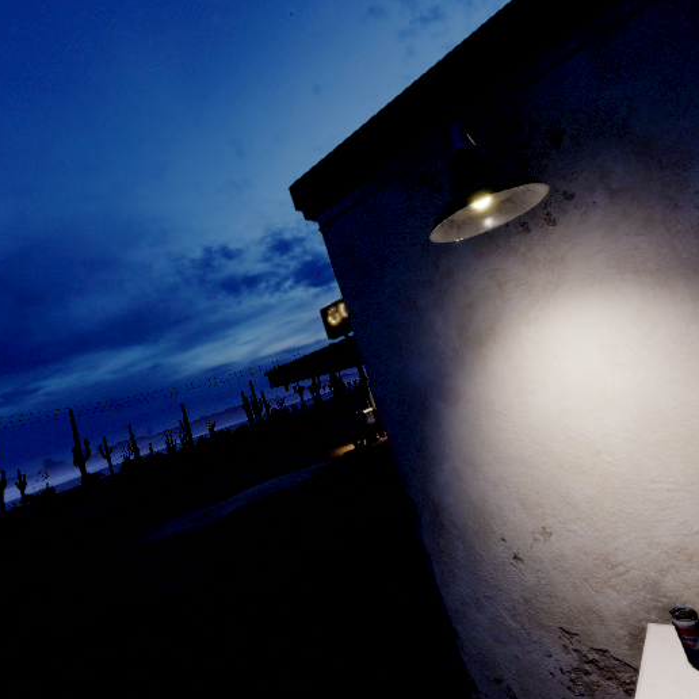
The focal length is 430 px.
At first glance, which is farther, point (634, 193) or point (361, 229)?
point (361, 229)

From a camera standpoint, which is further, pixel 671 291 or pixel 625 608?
pixel 625 608

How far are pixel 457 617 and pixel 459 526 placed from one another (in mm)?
549

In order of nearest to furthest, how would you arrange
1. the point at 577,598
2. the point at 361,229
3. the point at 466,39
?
the point at 466,39 < the point at 577,598 < the point at 361,229

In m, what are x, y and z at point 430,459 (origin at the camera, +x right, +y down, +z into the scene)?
(0.47, 0.63, 2.58)

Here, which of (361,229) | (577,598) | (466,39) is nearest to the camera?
(466,39)

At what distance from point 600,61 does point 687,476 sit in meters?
1.75

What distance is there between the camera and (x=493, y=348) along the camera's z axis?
2251mm

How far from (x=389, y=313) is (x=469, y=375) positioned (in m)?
0.60

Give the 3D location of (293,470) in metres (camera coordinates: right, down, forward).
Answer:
(-2.64, 5.66, 20.82)

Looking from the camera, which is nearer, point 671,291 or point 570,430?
point 671,291

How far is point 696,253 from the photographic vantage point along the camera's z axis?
1.70 meters

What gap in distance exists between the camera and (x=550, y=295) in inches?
80.6

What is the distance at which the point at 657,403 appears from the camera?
1856mm

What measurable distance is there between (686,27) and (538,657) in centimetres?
288

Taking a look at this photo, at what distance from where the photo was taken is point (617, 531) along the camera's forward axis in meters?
2.03

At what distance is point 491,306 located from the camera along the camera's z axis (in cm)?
223

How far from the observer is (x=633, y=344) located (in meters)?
1.88

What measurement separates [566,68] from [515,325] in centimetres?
116

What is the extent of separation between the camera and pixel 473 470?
2.42 m

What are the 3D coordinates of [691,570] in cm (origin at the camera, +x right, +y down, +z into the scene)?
(139, 89, 188)

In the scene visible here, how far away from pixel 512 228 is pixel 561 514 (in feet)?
4.56

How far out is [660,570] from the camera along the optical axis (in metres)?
1.95
